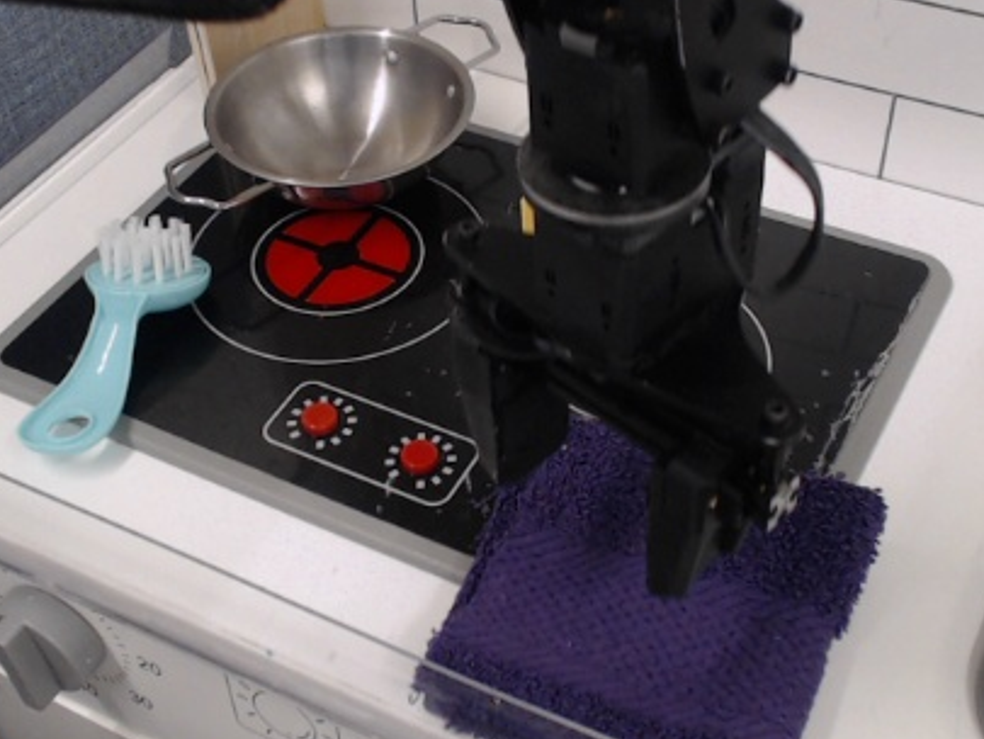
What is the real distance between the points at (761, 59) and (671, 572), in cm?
12.1
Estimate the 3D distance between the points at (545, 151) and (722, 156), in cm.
3.8
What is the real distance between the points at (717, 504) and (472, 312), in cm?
7.7
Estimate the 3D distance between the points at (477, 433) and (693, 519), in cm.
7.4
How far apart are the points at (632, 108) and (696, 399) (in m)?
0.07
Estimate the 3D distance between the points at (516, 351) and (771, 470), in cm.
7.4
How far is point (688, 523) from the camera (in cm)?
32.5
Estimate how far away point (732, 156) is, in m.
0.31
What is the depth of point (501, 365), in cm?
35.4
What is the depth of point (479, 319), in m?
0.35
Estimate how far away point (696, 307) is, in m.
0.33
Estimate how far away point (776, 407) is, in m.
0.31
